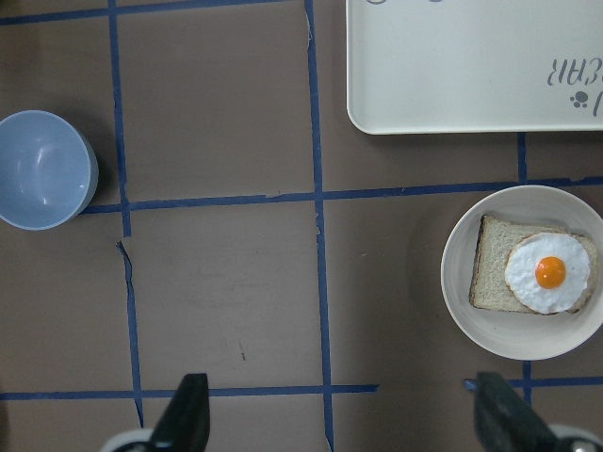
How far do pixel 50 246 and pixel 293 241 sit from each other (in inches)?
12.18

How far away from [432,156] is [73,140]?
1.412 ft

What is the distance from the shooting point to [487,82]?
1.665ft

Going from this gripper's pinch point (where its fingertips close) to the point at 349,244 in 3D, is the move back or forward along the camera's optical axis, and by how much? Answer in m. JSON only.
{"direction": "forward", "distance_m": 0.368}

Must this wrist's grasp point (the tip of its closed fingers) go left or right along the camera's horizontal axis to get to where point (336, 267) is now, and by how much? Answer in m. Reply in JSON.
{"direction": "right", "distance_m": 0.026}

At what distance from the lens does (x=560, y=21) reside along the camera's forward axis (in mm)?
499

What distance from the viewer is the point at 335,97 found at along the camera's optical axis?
1.708ft

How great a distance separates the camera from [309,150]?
1.725 ft

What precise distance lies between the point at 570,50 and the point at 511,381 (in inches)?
15.61

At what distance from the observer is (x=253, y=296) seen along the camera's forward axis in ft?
1.769

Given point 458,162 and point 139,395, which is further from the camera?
point 139,395

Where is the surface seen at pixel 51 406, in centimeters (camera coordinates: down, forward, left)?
(23.5, 56.2, 33.0)

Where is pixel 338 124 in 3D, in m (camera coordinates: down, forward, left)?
(-0.120, 0.522, -0.040)

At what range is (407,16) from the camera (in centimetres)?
50.9

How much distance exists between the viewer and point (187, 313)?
54.5cm

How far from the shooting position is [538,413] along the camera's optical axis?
1.727ft

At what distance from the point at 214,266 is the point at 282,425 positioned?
8.53 inches

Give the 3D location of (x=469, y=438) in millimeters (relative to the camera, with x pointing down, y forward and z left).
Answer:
(261, 532, -201)

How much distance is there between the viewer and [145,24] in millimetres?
530

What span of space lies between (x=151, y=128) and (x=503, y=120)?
0.422 meters

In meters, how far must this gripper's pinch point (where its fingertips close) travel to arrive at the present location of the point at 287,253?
0.376

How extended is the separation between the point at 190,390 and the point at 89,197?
44.8 cm

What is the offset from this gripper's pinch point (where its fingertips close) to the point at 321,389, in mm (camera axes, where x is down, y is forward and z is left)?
(145, 379, -8)
